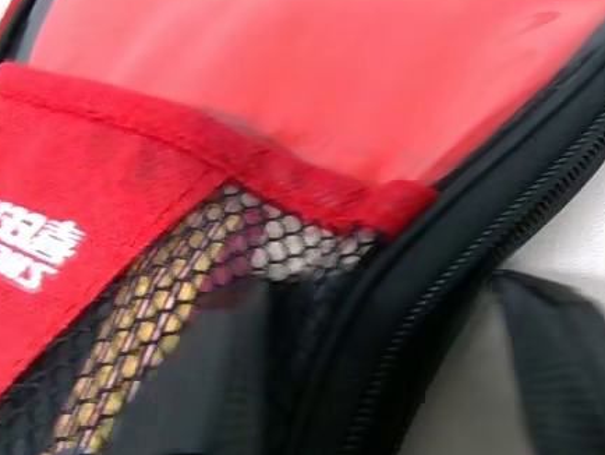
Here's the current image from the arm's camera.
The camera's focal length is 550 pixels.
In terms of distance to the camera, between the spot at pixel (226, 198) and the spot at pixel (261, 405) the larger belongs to the spot at pixel (226, 198).
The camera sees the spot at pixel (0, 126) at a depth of 12.5 cm.
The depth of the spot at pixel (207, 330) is 7.6 cm.
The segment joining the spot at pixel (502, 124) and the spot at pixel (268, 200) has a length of 4.2 cm.
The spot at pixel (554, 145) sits 8.7 cm from the camera.
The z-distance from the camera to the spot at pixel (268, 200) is 10.1 cm.
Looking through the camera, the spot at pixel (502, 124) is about 8.7 cm away.
